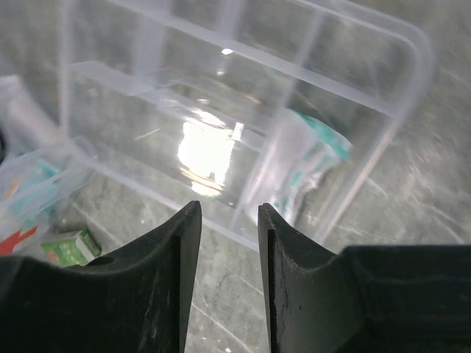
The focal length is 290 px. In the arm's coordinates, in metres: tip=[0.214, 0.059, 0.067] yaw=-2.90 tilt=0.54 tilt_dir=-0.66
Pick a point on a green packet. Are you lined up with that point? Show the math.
Green packet: pixel (77, 248)
Spot straight below the gripper: (267, 161)
Gap right in the image ~ -0.180 m
Gap up in the image ~ -0.111 m
Image right, in the arm's axes = (cos(yaw), sin(yaw)) = (cos(-2.90), sin(-2.90)) = (-0.971, -0.239)
Image up, in the arm's axes = (-sin(yaw), cos(yaw)) = (0.239, -0.971)
Move = gap right * image right + gap up * image up = -0.180 * (-0.971, -0.239) + (-0.111) * (0.239, -0.971) = (0.148, 0.151) m
New position = tip + move = (0.214, 0.059) + (0.148, 0.151) = (0.362, 0.210) m
Distance to move = sqrt(0.148**2 + 0.151**2) = 0.211 m
Lined up (within 0.02 m)? 0.211 >= 0.02, so no
